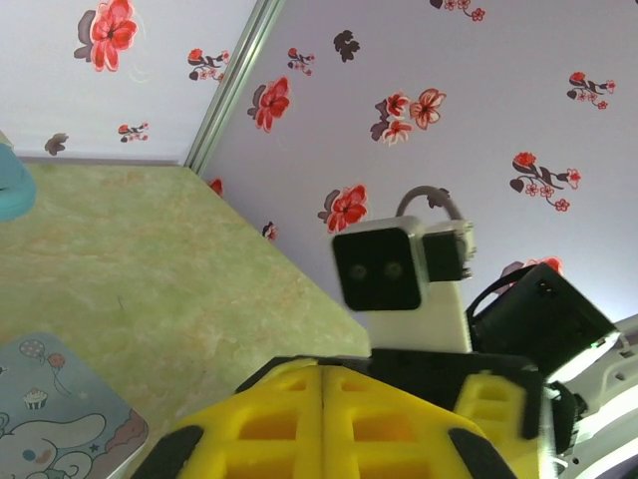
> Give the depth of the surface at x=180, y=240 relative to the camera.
64.6 centimetres.
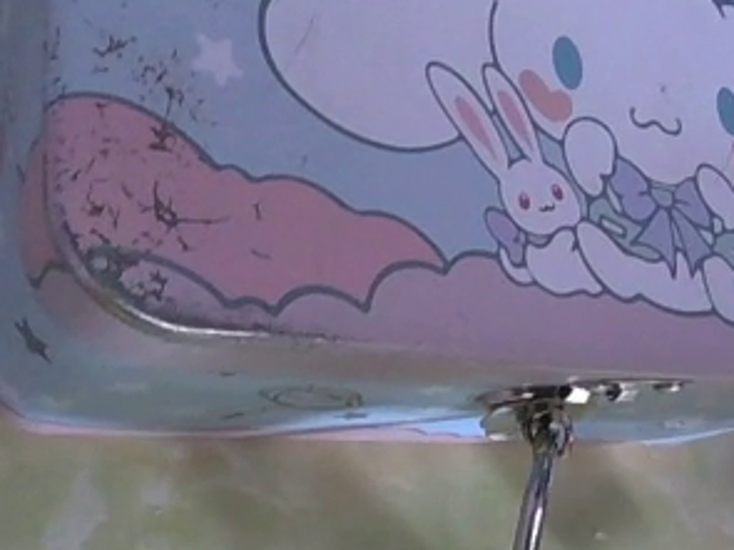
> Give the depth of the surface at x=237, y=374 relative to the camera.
12.5 centimetres.
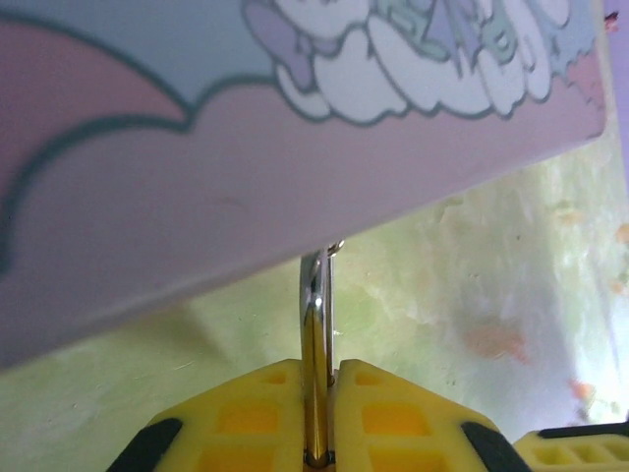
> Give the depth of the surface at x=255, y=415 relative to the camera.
7.0 centimetres.
